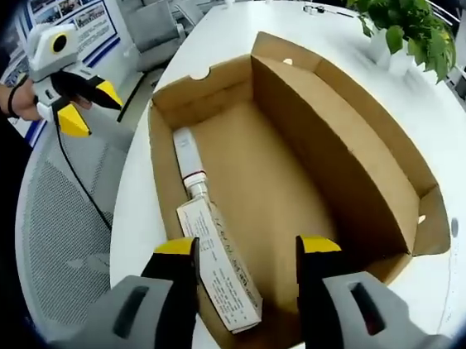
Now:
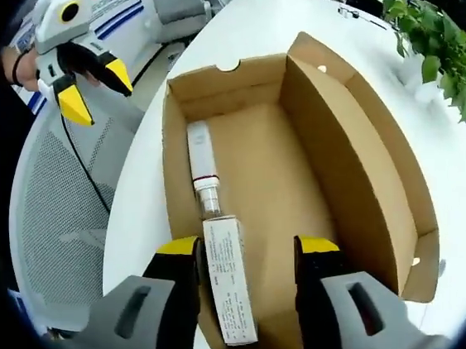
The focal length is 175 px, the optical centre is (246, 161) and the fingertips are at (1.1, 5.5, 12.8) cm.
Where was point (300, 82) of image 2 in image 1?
[267, 77]
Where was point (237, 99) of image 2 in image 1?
[215, 104]
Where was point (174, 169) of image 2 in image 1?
[164, 172]
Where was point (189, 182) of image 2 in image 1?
[180, 182]
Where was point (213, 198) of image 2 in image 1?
[203, 191]
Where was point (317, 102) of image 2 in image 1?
[287, 92]
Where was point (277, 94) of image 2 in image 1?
[250, 93]
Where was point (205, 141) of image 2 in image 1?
[190, 144]
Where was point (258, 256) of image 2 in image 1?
[253, 243]
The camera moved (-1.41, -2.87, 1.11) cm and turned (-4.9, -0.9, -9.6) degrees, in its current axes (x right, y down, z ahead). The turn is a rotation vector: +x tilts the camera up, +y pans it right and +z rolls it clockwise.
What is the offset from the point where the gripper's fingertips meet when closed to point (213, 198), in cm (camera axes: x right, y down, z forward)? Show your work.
In image 1: (203, 191)
Lens distortion: small
Corrected for the turn = (203, 191) rotated by (4.9, 0.9, 9.6) degrees = (203, 169)
Parallax in y = 169 - 198 = -29 px
Pixels from centre = 169 - 161 = 8 px
Depth = (focal length * move down - pixels from centre * move ahead) / parallax = (175 * (-2.87) - 8 * 1.11) / (-29) = (-502.25 - 8.88) / (-29) = -511.13 / (-29) = 17.6 cm
Right of the camera = (x - centre x) * depth / focal length = (213 - 246) * 17.6 / 175 = -3.3 cm
Down from the camera = (y - centre y) * depth / focal length = (198 - 161) * 17.6 / 175 = 3.7 cm
Offset = (right, down, depth) - fingertips = (-3.3, 3.7, 17.6) - (1.1, 5.5, 12.8) = (-4.4, -1.8, 4.8) cm
Between the fingers? no
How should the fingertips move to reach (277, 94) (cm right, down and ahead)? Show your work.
In image 1: (250, 93)
Lens distortion: small
Corrected for the turn = (250, 93) rotated by (4.9, 0.9, 9.6) degrees = (266, 77)
Parallax in y = 77 - 94 = -17 px
Pixels from centre = 77 - 161 = -84 px
Depth = (focal length * move down - pixels from centre * move ahead) / parallax = (175 * (-2.87) - (-84) * 1.11) / (-17) = (-502.25 - (-93.24)) / (-17) = -409.01 / (-17) = 24.1 cm
Right of the camera ~ 4.6 cm
Down from the camera ~ -9.9 cm
Offset = (right, down, depth) - fingertips = (4.6, -9.9, 24.1) - (1.1, 5.5, 12.8) = (3.5, -15.4, 11.3) cm
Between the fingers? no
